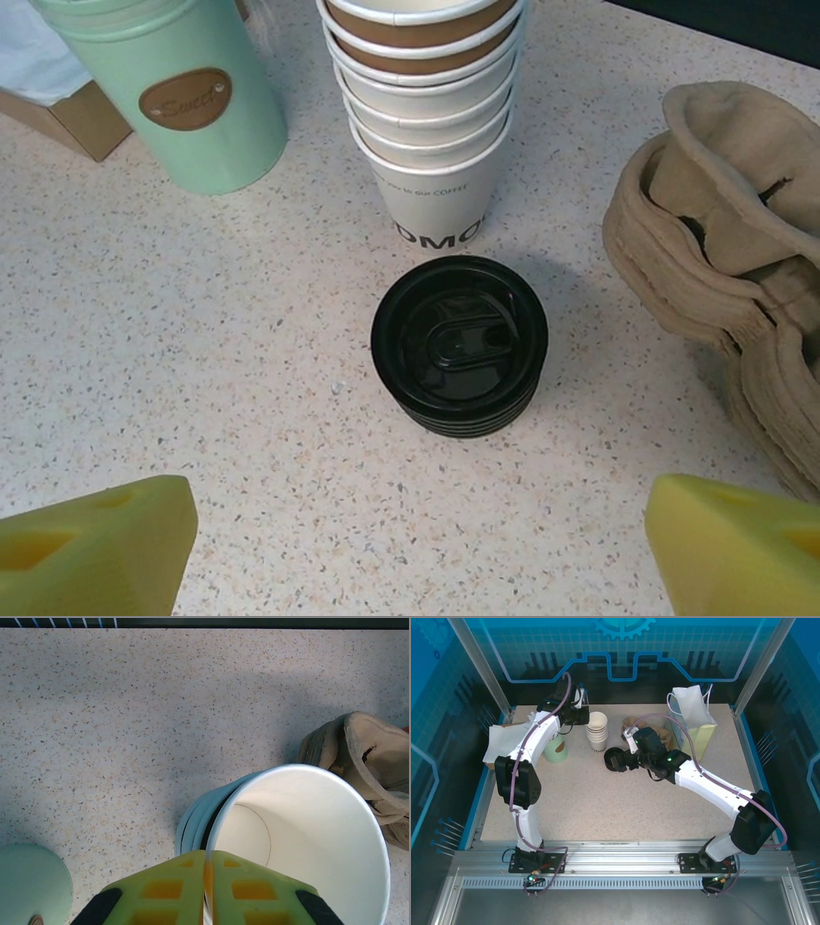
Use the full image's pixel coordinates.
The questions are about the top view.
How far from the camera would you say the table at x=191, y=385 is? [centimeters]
32.9
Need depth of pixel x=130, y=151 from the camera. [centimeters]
42.1
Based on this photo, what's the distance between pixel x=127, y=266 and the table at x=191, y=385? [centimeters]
11.5
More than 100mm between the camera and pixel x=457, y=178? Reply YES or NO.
YES
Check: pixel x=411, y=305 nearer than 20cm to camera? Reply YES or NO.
NO
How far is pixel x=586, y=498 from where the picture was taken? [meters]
0.282
